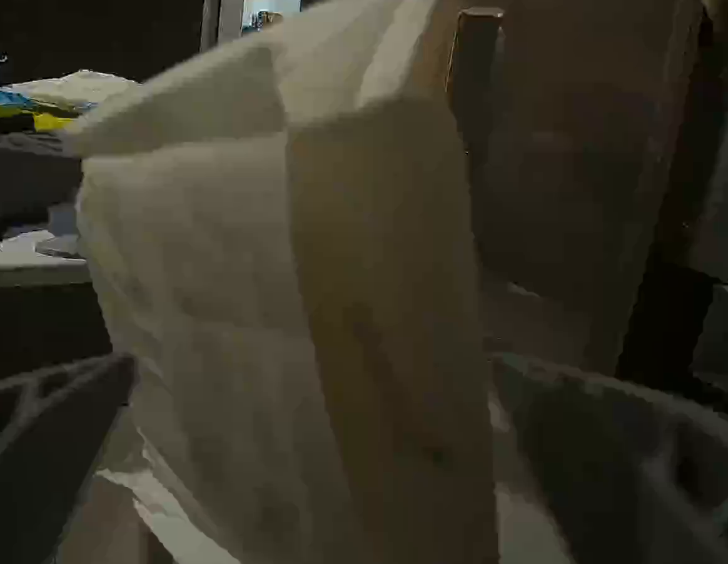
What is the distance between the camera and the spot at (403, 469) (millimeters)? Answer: The spot at (403, 469) sits about 81 mm away.
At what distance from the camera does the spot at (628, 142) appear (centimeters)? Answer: About 28.6 cm.
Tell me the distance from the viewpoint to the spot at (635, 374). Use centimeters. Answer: Its depth is about 29.0 cm.
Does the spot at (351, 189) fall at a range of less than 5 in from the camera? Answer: yes
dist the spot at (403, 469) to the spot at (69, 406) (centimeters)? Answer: It comes to 5.2 cm.
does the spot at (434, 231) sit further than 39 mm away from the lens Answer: yes
